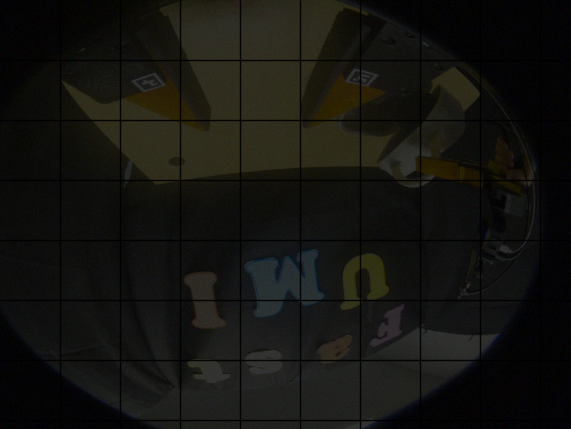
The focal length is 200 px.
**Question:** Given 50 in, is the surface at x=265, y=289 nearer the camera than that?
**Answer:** yes

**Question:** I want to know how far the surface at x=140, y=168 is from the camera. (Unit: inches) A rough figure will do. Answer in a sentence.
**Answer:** The surface at x=140, y=168 sits about 19 in away.

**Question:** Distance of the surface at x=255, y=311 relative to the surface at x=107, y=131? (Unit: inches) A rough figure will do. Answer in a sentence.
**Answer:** I'd say 38 in.

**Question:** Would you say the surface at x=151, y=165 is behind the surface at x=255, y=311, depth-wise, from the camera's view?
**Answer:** no

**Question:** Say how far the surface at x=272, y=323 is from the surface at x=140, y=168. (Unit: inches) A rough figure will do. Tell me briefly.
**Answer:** Best guess: 37 in.

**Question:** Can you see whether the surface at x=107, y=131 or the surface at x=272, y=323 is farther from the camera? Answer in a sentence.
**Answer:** The farther one is the surface at x=272, y=323.

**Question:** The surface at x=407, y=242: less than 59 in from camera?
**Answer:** yes

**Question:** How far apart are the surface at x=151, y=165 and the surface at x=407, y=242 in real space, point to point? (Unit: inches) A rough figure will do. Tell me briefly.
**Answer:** ~54 in

